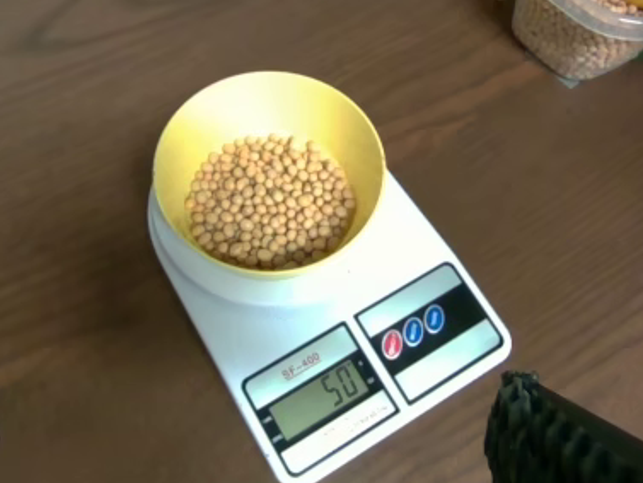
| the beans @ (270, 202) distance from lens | 0.310 meters |
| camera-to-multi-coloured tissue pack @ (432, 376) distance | not in view |
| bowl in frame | yes |
